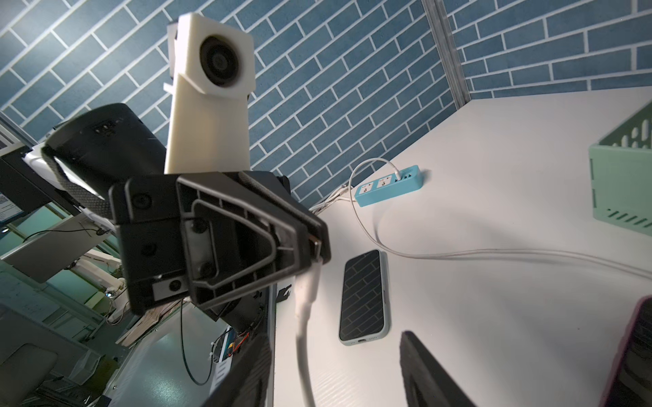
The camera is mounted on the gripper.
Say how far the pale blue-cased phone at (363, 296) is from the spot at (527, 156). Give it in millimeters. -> 351
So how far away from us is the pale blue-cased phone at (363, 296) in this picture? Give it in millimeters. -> 342
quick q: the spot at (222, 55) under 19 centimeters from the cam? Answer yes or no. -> yes
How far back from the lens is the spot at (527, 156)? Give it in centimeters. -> 38.3
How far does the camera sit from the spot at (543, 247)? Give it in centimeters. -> 26.1
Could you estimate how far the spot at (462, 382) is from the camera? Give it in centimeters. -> 21.5
